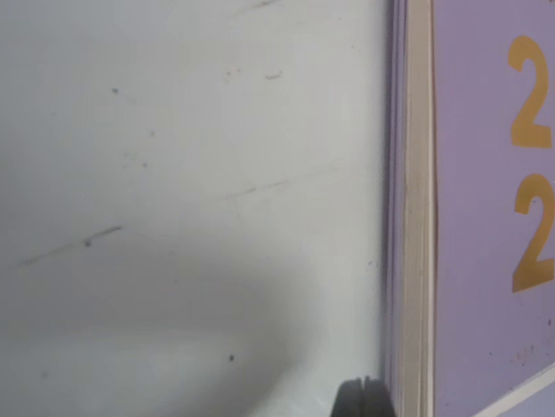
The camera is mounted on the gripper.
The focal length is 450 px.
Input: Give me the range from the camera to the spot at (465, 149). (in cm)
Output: ~11.9 cm
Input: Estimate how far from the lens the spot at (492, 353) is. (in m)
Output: ~0.130 m
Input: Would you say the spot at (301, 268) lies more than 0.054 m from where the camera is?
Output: yes
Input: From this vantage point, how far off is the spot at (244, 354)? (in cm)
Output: ~10.4 cm
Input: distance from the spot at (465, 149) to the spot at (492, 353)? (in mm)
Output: ~58 mm
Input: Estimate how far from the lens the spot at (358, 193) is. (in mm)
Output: ~119 mm
